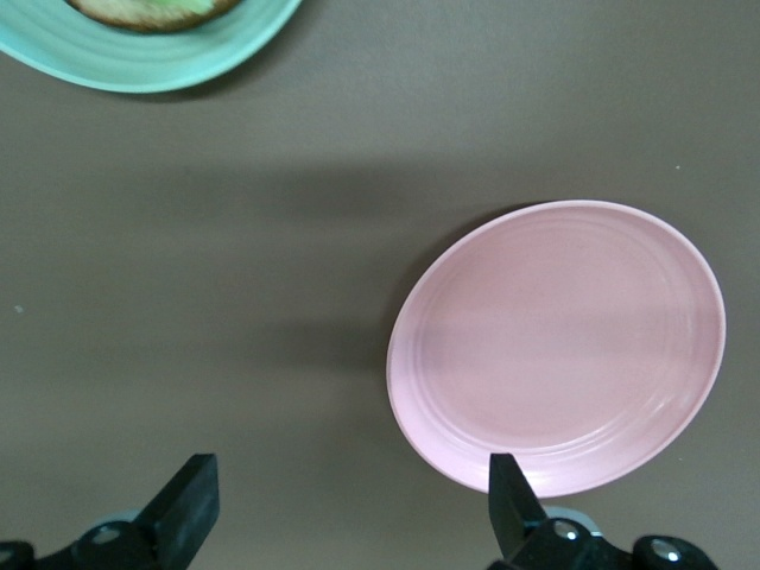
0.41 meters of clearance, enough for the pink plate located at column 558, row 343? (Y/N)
Y.
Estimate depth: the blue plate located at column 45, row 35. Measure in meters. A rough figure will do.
0.22 meters.
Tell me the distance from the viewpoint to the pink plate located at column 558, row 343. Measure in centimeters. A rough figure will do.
29 centimeters.
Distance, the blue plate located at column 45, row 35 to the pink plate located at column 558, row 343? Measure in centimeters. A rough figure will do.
33 centimeters.
